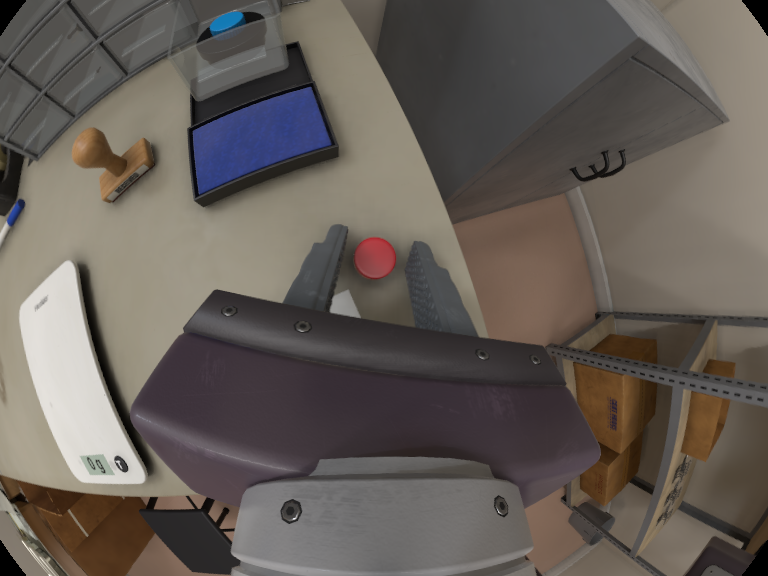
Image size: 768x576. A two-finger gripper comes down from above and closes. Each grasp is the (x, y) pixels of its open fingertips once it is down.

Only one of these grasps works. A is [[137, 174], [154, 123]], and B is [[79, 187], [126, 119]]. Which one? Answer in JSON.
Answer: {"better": "B", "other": "misses"}

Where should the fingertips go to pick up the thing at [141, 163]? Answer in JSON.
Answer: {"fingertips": [[83, 190], [122, 122]]}

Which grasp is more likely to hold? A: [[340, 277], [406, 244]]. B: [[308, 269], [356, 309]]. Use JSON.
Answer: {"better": "A", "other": "misses"}

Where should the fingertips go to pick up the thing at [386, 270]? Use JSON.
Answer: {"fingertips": [[346, 235], [401, 283]]}

